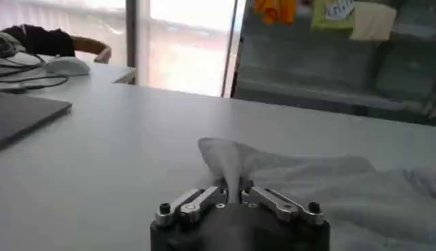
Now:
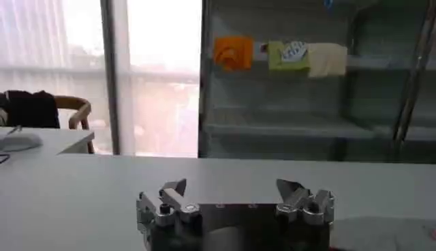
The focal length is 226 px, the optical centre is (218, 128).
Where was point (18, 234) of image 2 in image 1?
[118, 141]
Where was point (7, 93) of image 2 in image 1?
[23, 27]
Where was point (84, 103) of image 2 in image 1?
[105, 47]
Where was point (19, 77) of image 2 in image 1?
[31, 11]
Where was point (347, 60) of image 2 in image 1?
[392, 24]
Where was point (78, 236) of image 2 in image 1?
[176, 149]
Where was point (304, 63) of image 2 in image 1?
[349, 22]
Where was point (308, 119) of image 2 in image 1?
[334, 85]
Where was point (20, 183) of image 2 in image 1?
[91, 102]
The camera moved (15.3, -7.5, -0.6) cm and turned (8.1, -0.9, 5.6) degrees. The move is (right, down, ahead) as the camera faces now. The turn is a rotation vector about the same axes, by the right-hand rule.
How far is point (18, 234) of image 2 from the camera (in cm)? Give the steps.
Same point in image 1: (118, 141)
Lens distortion: small
Without the rotation = (118, 141) rotated by (-8.1, 0.9, -5.6) degrees = (123, 183)
Parallax in x = 123 − 18 = 105 px
Pixels from centre = 123 − 218 = -95 px
Depth = (focal length × move right − pixels from centre × move ahead) ÷ parallax = (226 × 15.3 − (-95) × (-0.6)) ÷ 105 = (3457.8 − 57) ÷ 105 = 3400.8 ÷ 105 = 32.4 cm
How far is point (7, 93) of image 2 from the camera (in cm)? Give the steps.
Same point in image 1: (23, 27)
Lens distortion: small
Without the rotation = (23, 27) rotated by (-8.1, 0.9, -5.6) degrees = (31, 82)
Parallax in x = 31 − 7 = 24 px
Pixels from centre = 31 − 218 = -187 px
Depth = (focal length × move right − pixels from centre × move ahead) ÷ parallax = (226 × 15.3 − (-187) × (-0.6)) ÷ 24 = (3457.8 − 112.2) ÷ 24 = 3345.6 ÷ 24 = 139.4 cm
